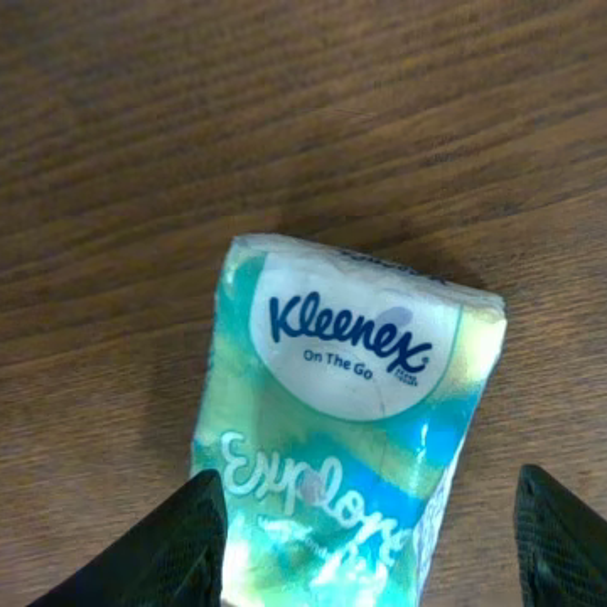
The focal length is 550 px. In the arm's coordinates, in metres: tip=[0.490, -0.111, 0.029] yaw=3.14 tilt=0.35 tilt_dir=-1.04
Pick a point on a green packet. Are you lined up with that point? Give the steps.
Green packet: at (356, 344)
Spot straight below the gripper: (369, 495)
Gap right in the picture: about -0.003 m
Gap up in the picture: about 0.026 m
Picture right, in the arm's axes = (cos(yaw), sin(yaw)) = (cos(3.14), sin(3.14)) = (-1.000, 0.002)
Picture up, in the arm's axes = (-sin(yaw), cos(yaw)) = (-0.002, -1.000)
Move = gap right * picture right + gap up * picture up = -0.003 * (-1.000, 0.002) + 0.026 * (-0.002, -1.000) = (0.003, -0.026) m
Goal = tip + move = (0.490, -0.111) + (0.003, -0.026) = (0.493, -0.137) m
Length of the move = sqrt(0.003^2 + (-0.026)^2) = 0.026 m
Lined up (within 0.02 m)? 0.026 >= 0.02, so no
